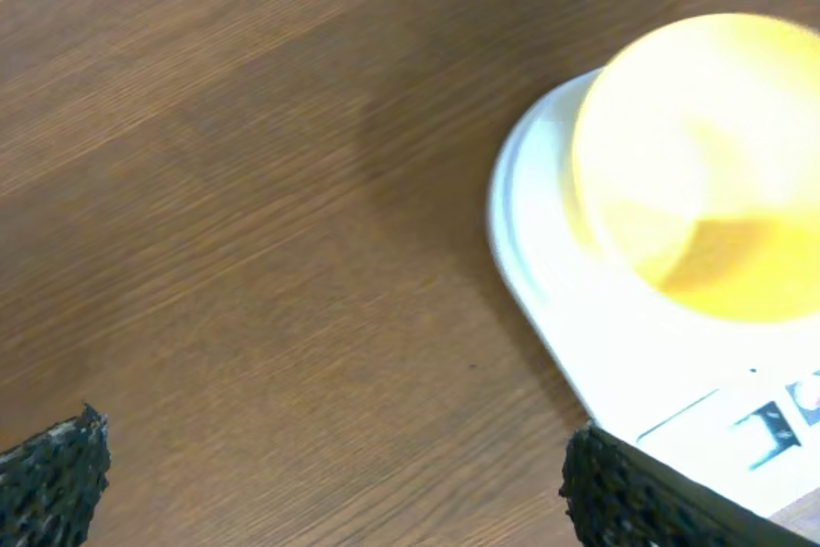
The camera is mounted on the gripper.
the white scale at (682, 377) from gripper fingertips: 20.7 centimeters
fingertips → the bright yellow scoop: 22.9 centimeters
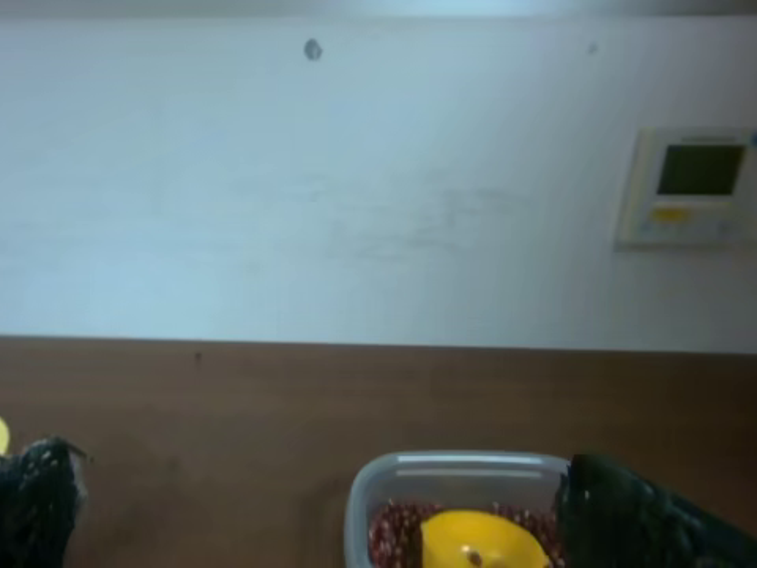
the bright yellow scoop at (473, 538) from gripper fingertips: 26.5 centimeters
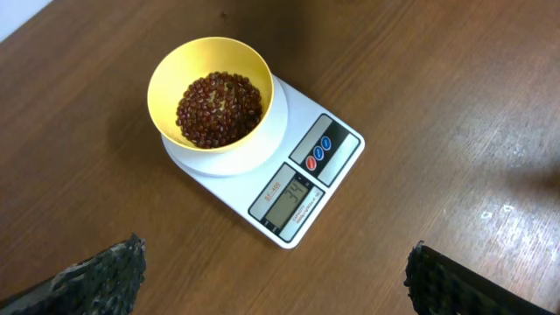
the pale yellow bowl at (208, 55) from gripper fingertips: 26.0 centimeters
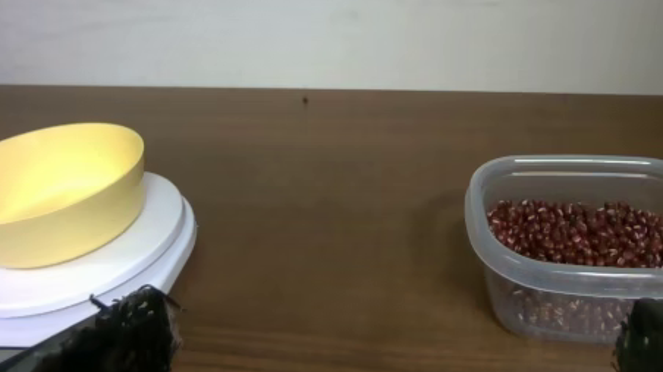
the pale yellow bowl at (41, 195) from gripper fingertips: 36.3 centimeters
